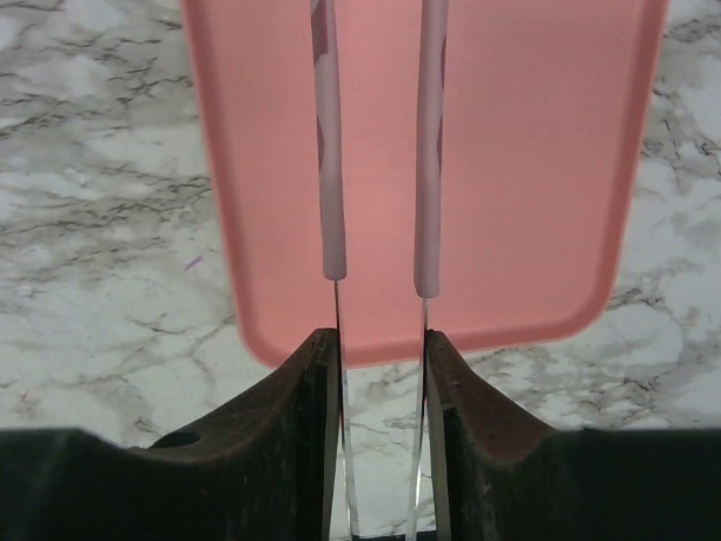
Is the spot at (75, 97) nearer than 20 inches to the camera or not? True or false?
True
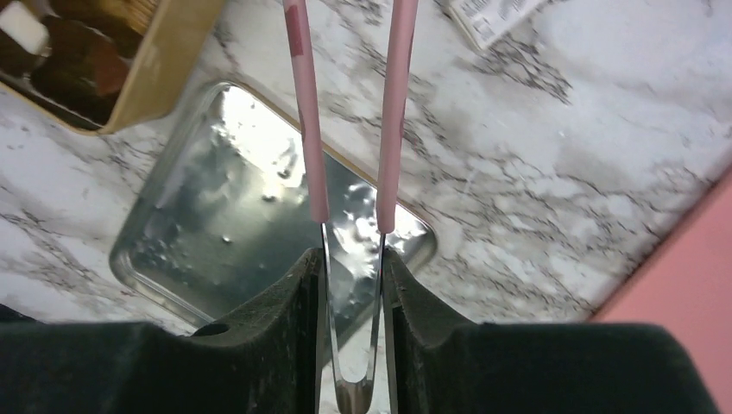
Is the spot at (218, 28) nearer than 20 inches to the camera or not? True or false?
True
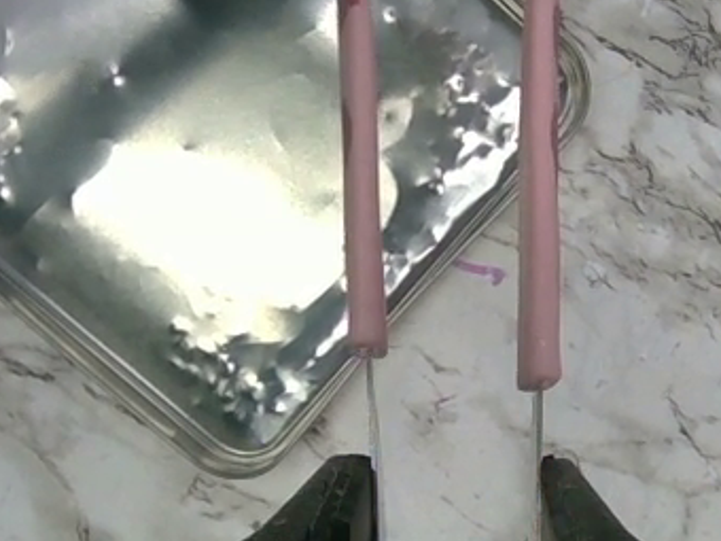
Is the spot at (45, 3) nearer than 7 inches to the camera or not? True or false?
False
